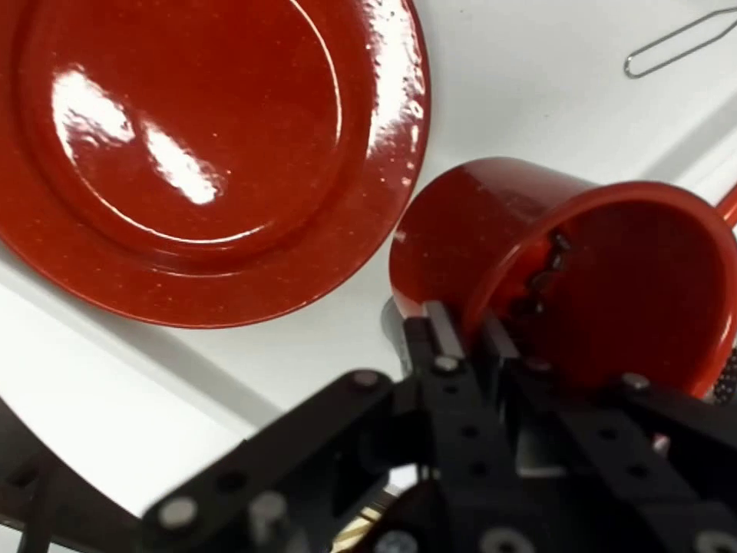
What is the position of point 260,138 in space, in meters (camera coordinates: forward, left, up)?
(0.322, 0.062, 0.079)

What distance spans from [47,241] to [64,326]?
0.075 metres

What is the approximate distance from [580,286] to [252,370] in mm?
245

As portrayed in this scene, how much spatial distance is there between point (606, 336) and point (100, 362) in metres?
0.328

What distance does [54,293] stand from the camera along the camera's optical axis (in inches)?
13.08

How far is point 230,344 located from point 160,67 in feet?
0.592

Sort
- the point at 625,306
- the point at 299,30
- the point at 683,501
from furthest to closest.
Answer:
the point at 299,30
the point at 625,306
the point at 683,501

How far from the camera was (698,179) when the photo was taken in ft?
1.154

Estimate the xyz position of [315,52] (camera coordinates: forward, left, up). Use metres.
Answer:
(0.305, 0.029, 0.122)

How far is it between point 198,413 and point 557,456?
35.7 centimetres

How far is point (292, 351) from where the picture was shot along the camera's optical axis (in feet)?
1.285

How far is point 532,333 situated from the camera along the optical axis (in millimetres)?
238

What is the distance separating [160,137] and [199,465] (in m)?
0.260

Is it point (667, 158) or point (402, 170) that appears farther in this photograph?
point (667, 158)

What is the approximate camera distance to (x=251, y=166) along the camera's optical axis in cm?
32.8

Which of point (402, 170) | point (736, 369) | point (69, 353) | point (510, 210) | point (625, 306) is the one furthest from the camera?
point (736, 369)

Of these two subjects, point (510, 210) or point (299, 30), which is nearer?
point (510, 210)

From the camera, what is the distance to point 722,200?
0.376 m

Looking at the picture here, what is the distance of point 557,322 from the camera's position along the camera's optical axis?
23.1cm

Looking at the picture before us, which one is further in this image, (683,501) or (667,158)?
(667,158)

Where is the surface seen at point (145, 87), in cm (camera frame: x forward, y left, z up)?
(30.3, 12.2, 10.3)

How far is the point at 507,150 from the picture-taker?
1.127 ft

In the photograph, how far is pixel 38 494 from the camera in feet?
2.811
